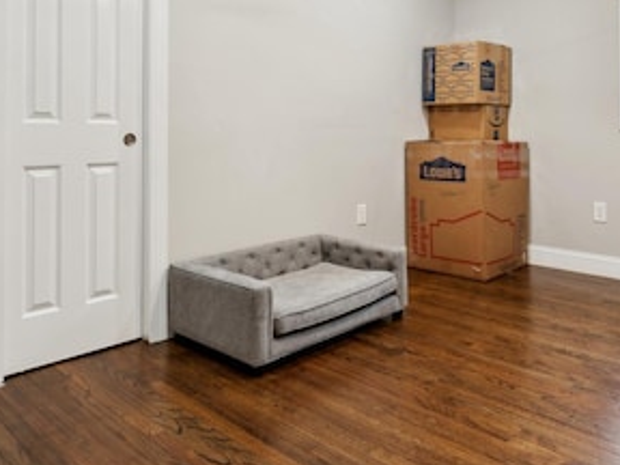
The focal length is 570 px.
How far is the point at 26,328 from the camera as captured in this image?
266 cm

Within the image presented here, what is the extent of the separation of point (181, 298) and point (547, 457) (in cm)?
177

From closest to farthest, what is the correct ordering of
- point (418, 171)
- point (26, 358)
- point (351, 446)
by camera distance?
point (351, 446)
point (26, 358)
point (418, 171)

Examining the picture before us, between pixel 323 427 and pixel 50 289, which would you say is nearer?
pixel 323 427

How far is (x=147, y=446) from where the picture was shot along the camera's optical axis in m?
2.07

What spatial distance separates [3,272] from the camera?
2527mm

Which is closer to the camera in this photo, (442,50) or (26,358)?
(26,358)

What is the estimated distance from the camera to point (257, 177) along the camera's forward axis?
334 cm

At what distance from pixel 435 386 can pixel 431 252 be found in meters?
1.92

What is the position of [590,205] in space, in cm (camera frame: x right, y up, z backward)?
(205, 20, -394)

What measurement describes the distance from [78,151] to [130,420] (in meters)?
1.20

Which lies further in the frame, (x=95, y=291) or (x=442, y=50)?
(x=442, y=50)

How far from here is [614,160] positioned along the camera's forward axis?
148 inches

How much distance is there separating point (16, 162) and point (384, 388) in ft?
5.91

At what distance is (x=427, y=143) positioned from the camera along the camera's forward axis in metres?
4.13

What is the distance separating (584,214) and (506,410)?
2340 mm

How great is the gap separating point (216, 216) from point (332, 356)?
39.2 inches

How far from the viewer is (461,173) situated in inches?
154

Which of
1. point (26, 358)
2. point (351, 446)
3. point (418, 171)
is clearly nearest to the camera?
point (351, 446)

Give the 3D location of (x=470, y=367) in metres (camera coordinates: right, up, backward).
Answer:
(0.72, -0.58, -2.57)

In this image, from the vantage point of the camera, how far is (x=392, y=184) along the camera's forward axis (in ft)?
13.9

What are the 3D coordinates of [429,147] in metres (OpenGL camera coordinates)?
(0.90, 0.65, -4.10)

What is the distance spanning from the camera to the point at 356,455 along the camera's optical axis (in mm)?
1959
